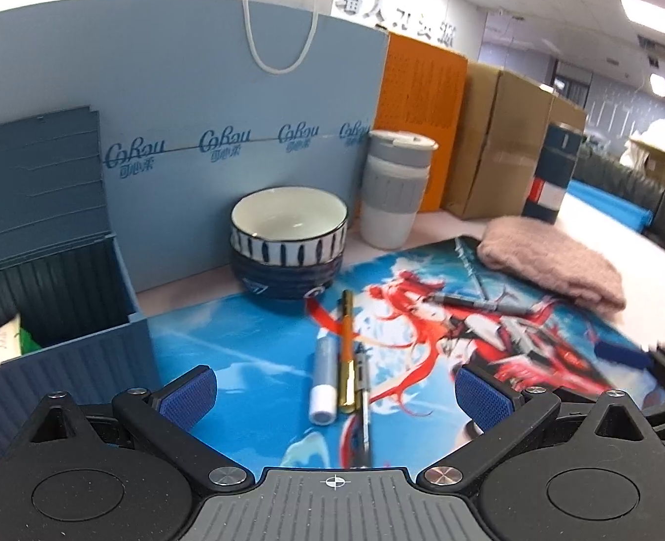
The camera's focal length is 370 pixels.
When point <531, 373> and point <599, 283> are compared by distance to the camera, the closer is point <531, 373>.
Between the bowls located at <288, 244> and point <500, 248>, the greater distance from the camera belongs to point <500, 248>.
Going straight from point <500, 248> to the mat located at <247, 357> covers 0.36 meters.
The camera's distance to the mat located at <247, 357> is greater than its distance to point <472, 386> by 0.16 meters.
